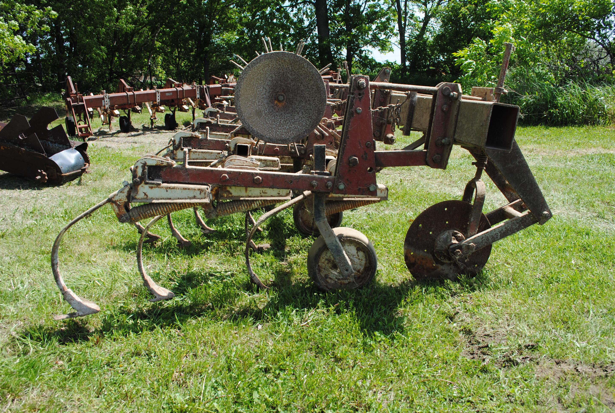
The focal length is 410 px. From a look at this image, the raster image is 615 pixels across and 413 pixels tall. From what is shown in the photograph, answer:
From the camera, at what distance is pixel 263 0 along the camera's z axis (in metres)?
23.9

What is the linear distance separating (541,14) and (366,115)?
14675mm

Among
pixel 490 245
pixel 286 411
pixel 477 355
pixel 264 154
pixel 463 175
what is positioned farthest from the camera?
pixel 463 175

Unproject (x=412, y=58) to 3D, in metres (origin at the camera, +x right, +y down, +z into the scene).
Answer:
(6.92, -9.76, 27.12)

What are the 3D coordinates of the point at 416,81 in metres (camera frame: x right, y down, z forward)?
(6.42, -7.36, 24.12)

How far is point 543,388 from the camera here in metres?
2.54

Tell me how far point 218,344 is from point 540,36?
15.8 metres

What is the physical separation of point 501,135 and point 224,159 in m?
2.42

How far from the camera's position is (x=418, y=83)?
79.5 ft

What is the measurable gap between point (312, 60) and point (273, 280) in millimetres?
22145

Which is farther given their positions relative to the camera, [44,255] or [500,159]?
[44,255]

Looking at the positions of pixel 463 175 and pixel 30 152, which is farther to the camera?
pixel 463 175

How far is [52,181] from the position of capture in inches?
267

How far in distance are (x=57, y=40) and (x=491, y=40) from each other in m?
19.9

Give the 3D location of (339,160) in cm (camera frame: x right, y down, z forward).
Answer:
(25, -35, 318)

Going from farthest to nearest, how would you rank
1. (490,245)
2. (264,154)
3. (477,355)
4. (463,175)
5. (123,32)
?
(123,32)
(463,175)
(264,154)
(490,245)
(477,355)

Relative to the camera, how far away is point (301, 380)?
261cm

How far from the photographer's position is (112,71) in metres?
22.5

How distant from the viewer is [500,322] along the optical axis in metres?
3.16

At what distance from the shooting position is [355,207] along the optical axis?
3.78 m

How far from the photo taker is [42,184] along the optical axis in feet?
22.1

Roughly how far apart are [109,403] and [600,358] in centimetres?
313

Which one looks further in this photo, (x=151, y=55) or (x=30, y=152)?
(x=151, y=55)
